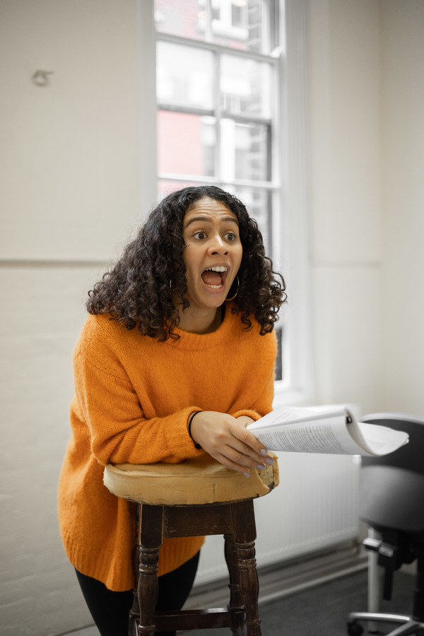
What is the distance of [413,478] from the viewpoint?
193 centimetres

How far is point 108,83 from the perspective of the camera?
206cm

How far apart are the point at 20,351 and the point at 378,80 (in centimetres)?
216

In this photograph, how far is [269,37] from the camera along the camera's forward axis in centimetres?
270

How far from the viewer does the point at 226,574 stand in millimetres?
2387

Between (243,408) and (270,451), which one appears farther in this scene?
(243,408)

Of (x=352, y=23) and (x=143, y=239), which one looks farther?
(x=352, y=23)

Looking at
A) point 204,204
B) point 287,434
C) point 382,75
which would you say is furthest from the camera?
point 382,75

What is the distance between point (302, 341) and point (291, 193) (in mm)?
722

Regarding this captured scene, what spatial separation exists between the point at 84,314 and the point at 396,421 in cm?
116

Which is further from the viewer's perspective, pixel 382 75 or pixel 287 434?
pixel 382 75

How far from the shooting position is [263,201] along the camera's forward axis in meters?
2.77

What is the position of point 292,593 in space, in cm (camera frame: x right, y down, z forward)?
(36, 122, 252)

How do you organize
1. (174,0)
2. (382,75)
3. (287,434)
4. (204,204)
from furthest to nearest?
(382,75), (174,0), (204,204), (287,434)

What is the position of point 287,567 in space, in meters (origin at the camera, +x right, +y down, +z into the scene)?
(0.35, 1.15, 2.62)

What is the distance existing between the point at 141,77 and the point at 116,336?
135cm

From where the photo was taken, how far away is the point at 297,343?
2812 millimetres

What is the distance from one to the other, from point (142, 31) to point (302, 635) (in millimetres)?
2427

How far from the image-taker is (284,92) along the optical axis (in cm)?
270

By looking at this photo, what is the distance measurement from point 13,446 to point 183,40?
69.5 inches

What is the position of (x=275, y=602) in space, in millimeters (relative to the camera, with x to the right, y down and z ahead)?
(274, 1233, 2461)

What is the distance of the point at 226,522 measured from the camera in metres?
1.22

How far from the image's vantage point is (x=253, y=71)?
2664 mm
